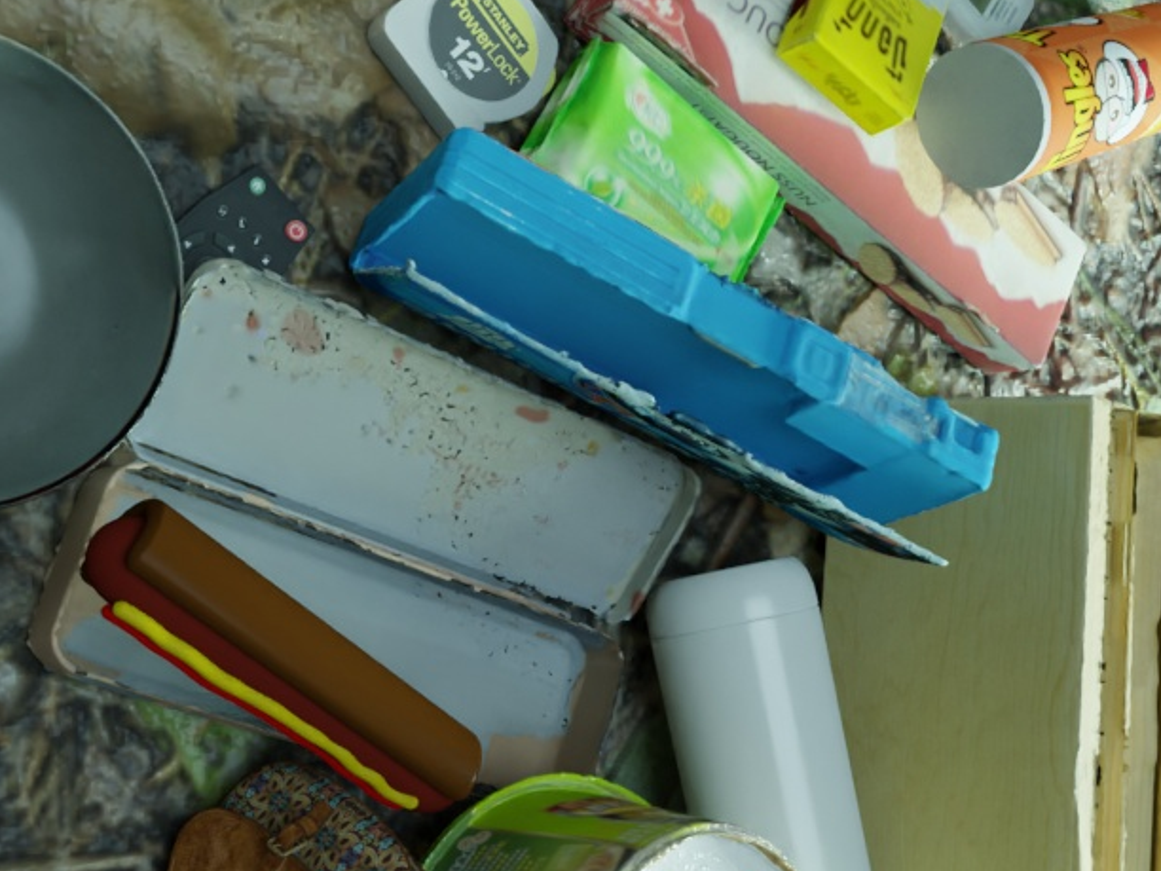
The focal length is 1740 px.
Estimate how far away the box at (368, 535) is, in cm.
62.3
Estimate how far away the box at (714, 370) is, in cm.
65.2
